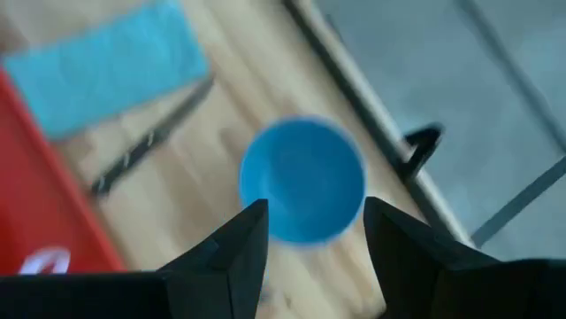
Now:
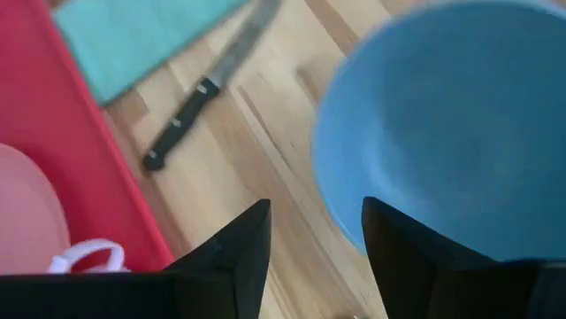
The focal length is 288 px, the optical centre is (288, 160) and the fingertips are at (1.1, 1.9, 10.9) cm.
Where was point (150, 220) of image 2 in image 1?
[101, 235]
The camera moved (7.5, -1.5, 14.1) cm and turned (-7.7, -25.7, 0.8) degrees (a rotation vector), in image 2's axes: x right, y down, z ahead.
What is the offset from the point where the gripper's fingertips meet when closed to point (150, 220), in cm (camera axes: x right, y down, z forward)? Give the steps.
In image 1: (101, 235)
Lens distortion: small
With the camera's turn undone = (101, 235) rotated by (7.7, 25.7, -0.8) degrees = (254, 187)
Parallax in x = 254 - 150 = 104 px
Pixels from centre = 254 - 288 = -34 px
Depth = (focal length * move right - pixels from centre * move ahead) / parallax = (288 * 7.5 - (-34) * 14.1) / 104 = (2160 - (-479.4)) / 104 = 2639.4 / 104 = 25.4 cm
Right of the camera = (x - centre x) * depth / focal length = (150 - 288) * 25.4 / 288 = -12.2 cm
Down from the camera = (y - centre y) * depth / focal length = (220 - 160) * 25.4 / 288 = 5.3 cm
From the fingertips = (right, down, depth) - fingertips = (-12.2, 5.3, 25.4) - (1.1, 1.9, 10.9) = (-13.3, 3.4, 14.5) cm
Between the fingers? no
